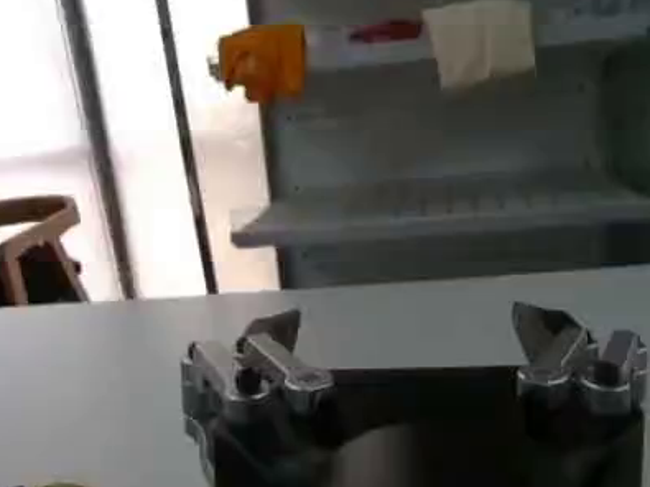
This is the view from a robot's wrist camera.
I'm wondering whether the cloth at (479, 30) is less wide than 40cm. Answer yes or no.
yes
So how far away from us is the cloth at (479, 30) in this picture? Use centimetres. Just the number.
106.8
